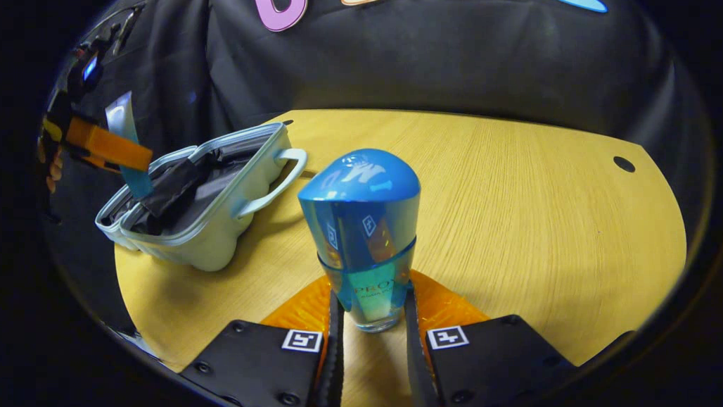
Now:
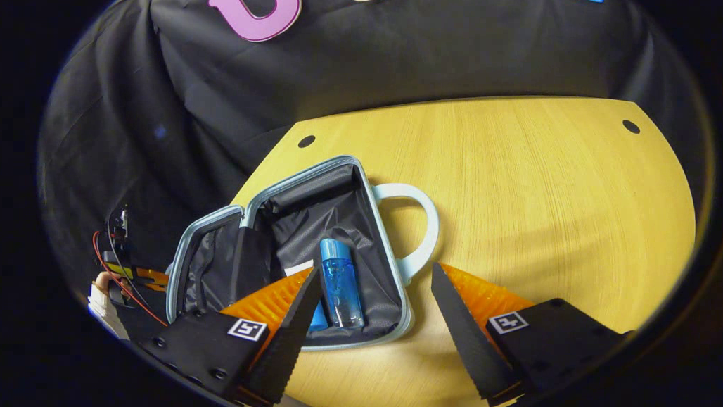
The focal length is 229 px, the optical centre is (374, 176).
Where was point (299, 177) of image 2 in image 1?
[243, 135]
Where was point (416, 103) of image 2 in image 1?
[388, 107]
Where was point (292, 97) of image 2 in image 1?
[291, 85]
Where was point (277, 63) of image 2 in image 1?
[284, 52]
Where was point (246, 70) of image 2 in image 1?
[261, 54]
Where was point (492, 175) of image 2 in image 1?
hidden
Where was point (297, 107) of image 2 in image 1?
[294, 96]
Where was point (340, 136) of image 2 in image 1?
[311, 123]
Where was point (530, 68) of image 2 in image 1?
[506, 82]
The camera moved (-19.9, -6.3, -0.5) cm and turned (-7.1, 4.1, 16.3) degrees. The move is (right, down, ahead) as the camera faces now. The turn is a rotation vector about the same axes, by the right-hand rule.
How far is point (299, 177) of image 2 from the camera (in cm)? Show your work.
Same point in image 1: (243, 135)
Lens distortion: too large to triangulate
Depth by eye: about 39.3 cm
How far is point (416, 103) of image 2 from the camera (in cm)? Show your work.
Same point in image 1: (388, 107)
Lens distortion: too large to triangulate
Depth by eye: about 60.3 cm
